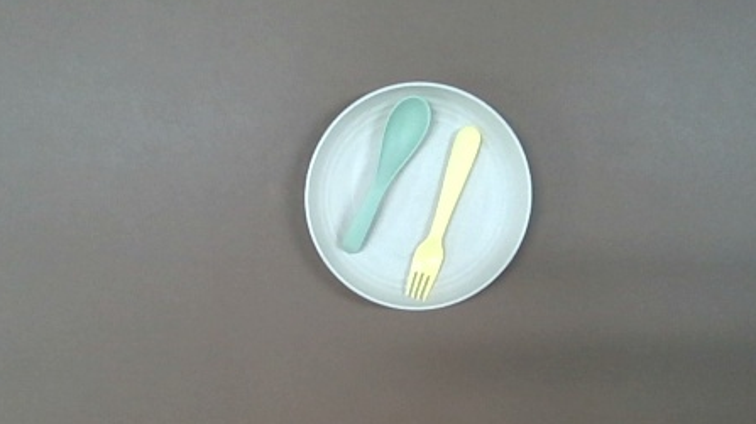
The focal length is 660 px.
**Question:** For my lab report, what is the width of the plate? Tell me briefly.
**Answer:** Somewhere near 8.0 inches.

